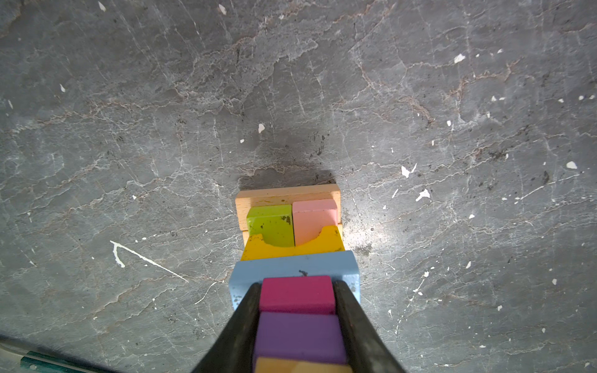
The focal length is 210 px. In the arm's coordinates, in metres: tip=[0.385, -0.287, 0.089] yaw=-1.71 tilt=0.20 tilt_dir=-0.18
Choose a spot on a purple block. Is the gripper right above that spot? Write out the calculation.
Purple block: at (293, 336)
Where the gripper would land: (296, 297)
Gap right in the image ≈ -0.001 m
Gap up in the image ≈ 0.006 m, ignoring height (the point only appears below the landing spot because of the viewpoint)
Image right, in the arm's axes = (cos(yaw), sin(yaw)) = (cos(-1.71), sin(-1.71)) = (-0.139, -0.990)
Image up, in the arm's axes = (-sin(yaw), cos(yaw)) = (0.990, -0.139)
Move = gap right * image right + gap up * image up = -0.001 * (-0.139, -0.990) + 0.006 * (0.990, -0.139) = (0.006, 0.000) m
Goal = tip + move = (0.385, -0.287) + (0.006, 0.000) = (0.391, -0.287) m
Length of the move = sqrt(0.006^2 + 0.000^2) = 0.006 m
Lined up (within 0.02 m)? 0.006 < 0.02, so yes
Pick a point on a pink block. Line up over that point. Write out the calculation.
Pink block: at (303, 294)
Where the gripper would land: (296, 297)
Gap right in the image ≈ 0.003 m
Gap up in the image ≈ 0.010 m
Image right, in the arm's axes = (cos(yaw), sin(yaw)) = (cos(-1.71), sin(-1.71)) = (-0.139, -0.990)
Image up, in the arm's axes = (-sin(yaw), cos(yaw)) = (0.990, -0.139)
Move = gap right * image right + gap up * image up = 0.003 * (-0.139, -0.990) + 0.010 * (0.990, -0.139) = (0.009, -0.004) m
Goal = tip + move = (0.385, -0.287) + (0.009, -0.004) = (0.394, -0.291) m
Length of the move = sqrt(0.009^2 + (-0.004)^2) = 0.010 m
Lined up before moving (within 0.02 m)? 0.010 < 0.02, so yes
